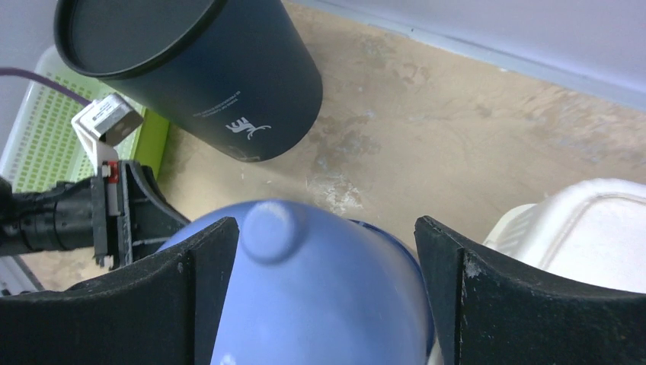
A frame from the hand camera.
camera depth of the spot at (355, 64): 534 millimeters.
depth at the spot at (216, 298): 121 millimeters.
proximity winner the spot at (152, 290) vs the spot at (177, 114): The spot at (152, 290).
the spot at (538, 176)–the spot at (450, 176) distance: 103 millimeters.
